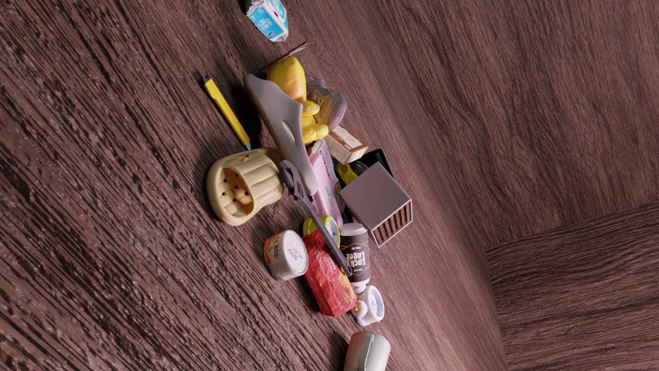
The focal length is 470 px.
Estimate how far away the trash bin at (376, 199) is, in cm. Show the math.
Edges: (357, 176), (400, 230)
Real size across the line of sight ~ 16.8 cm
Size in the image = sqrt((400 - 357)**2 + (230 - 176)**2) = 69 px
Distance from the camera = focal length * real size / size in the image = 470 * 16.8 / 69 = 114.4 cm
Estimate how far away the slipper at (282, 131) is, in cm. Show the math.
Edges: (247, 74), (314, 195)
Real size across the line of sight ~ 26.9 cm
Size in the image = sqrt((314 - 247)**2 + (195 - 74)**2) = 138 px
Distance from the camera = focal length * real size / size in the image = 470 * 26.9 / 138 = 91.6 cm
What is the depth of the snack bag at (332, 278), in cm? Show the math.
Edges: (305, 235), (343, 314)
Real size across the line of sight ~ 17.0 cm
Size in the image = sqrt((343 - 305)**2 + (314 - 235)**2) = 88 px
Distance from the camera = focal length * real size / size in the image = 470 * 17.0 / 88 = 90.8 cm
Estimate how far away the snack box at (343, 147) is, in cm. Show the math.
Edges: (329, 130), (362, 156)
Real size across the line of sight ~ 10.4 cm
Size in the image = sqrt((362 - 329)**2 + (156 - 130)**2) = 42 px
Distance from the camera = focal length * real size / size in the image = 470 * 10.4 / 42 = 116.4 cm
